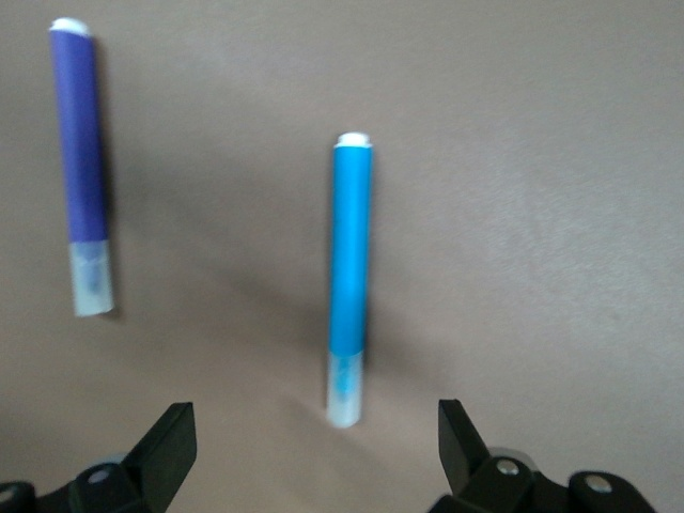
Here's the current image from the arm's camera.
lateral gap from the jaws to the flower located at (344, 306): flower not visible
marker pixel: (350, 276)
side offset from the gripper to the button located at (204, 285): not in frame
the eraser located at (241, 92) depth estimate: not in the image
